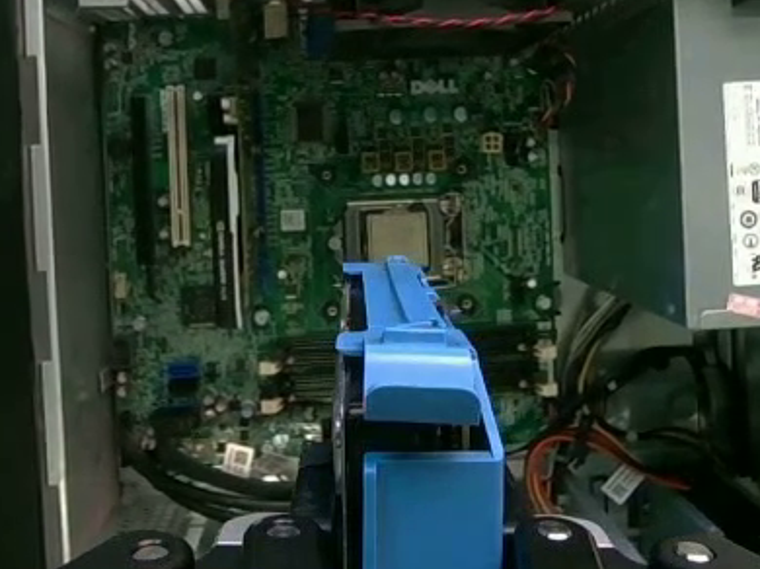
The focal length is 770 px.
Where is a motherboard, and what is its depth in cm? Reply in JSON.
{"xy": [269, 162], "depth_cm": 42.1}
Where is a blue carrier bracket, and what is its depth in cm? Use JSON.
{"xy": [429, 501], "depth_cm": 11.0}
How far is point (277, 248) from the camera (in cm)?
42.1
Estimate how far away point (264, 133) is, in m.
0.42
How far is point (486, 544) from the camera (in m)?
0.11
